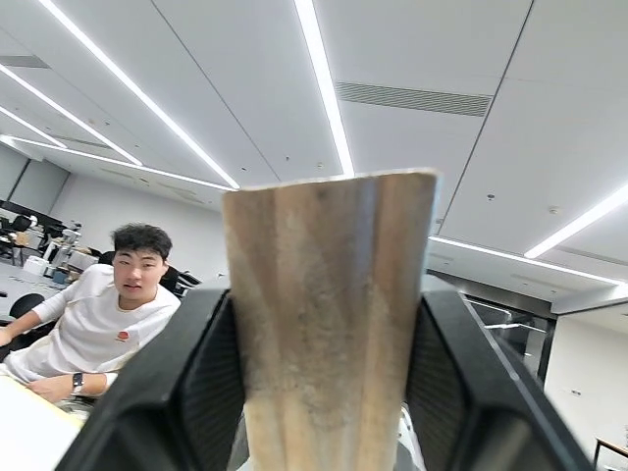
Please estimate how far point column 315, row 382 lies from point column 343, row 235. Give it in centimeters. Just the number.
3.8

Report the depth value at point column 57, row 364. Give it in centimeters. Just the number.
105.1

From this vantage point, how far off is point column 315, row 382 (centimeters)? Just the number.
7.4

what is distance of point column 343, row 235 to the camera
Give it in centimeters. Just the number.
6.2

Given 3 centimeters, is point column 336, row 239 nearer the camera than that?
no

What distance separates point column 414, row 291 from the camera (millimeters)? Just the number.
69

